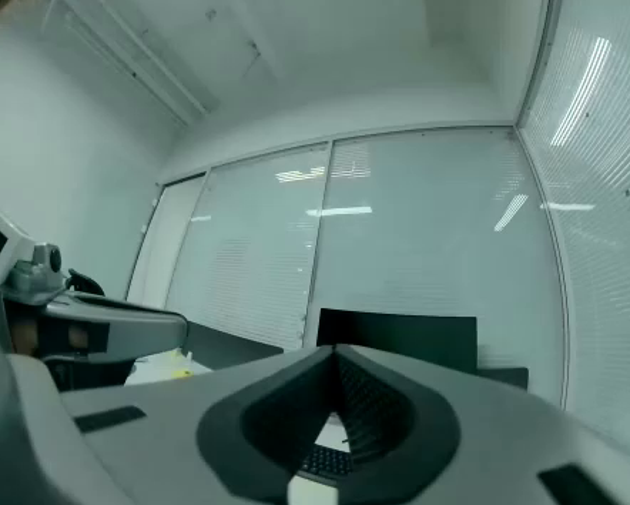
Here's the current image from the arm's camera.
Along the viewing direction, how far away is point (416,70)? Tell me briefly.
Along the camera's viewing axis, point (416,70) is 1.31 m out.
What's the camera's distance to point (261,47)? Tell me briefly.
Point (261,47) is at a depth of 1.70 m.
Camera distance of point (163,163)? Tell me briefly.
Point (163,163) is at a depth of 2.42 m.
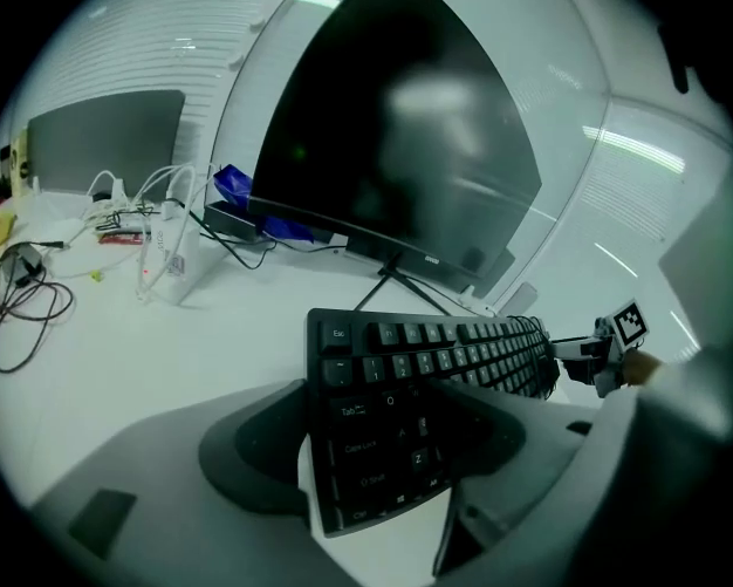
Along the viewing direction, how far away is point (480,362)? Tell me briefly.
Along the camera's viewing axis, point (480,362) is 0.13 m out.
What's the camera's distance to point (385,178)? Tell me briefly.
Point (385,178) is at a depth of 0.19 m.
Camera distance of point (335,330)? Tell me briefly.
Point (335,330) is at a depth of 0.10 m.
